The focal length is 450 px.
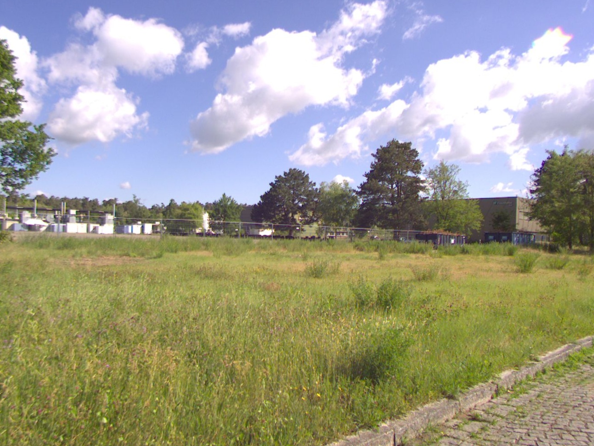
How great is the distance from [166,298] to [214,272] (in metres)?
6.69

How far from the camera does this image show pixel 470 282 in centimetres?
1417

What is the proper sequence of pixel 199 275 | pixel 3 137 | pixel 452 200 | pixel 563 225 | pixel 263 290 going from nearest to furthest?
pixel 263 290 < pixel 199 275 < pixel 3 137 < pixel 563 225 < pixel 452 200

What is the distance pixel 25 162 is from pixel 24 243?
3915 mm

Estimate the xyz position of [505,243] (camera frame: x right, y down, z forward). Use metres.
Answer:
(16.96, 1.65, 39.24)

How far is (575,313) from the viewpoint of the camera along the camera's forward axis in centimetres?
852

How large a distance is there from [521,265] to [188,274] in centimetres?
1531

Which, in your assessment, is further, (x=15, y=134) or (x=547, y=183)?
(x=547, y=183)

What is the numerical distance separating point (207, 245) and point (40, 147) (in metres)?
10.5

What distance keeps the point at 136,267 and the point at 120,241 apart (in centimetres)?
1089

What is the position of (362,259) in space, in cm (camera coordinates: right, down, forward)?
(327, 179, 2378)

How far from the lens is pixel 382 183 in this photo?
80693 millimetres

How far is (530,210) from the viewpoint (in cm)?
4910

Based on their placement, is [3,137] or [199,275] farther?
[3,137]

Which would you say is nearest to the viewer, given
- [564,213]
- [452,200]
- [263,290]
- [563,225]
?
[263,290]

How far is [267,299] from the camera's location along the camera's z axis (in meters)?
8.34

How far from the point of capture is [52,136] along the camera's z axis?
22528 mm

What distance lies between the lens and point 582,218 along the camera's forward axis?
150 feet

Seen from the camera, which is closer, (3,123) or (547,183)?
(3,123)

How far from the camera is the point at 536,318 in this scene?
25.5 ft

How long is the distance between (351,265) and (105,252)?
1103cm

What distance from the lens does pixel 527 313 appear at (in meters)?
8.11

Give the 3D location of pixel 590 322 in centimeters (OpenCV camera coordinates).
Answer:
(466, 154, 777)
